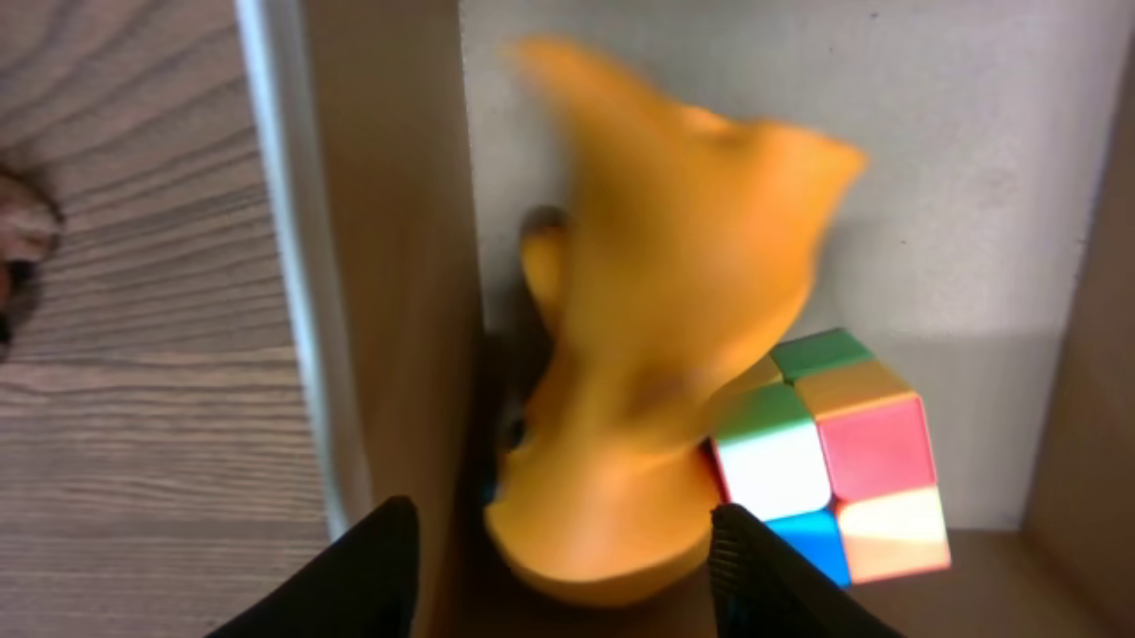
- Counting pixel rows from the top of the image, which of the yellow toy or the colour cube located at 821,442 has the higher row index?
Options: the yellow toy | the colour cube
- the colour cube
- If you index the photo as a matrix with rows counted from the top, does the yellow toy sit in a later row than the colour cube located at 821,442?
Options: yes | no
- no
